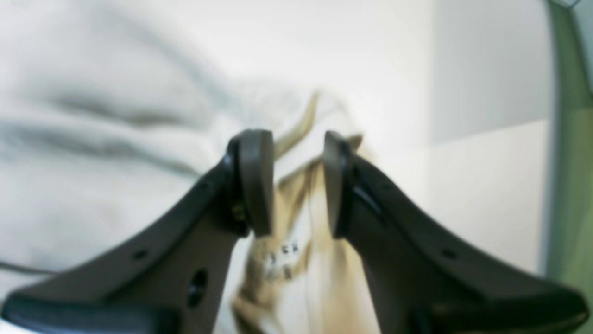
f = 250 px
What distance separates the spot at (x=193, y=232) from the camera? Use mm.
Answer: About 66 millimeters.
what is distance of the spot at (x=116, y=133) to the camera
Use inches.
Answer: About 6.4 inches.
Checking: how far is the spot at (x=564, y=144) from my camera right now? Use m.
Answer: About 0.205 meters.
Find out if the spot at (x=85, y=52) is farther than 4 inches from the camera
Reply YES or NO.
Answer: YES.
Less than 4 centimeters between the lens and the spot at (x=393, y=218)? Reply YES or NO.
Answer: NO.
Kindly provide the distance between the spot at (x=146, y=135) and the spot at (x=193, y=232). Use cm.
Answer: About 12.9 centimeters.
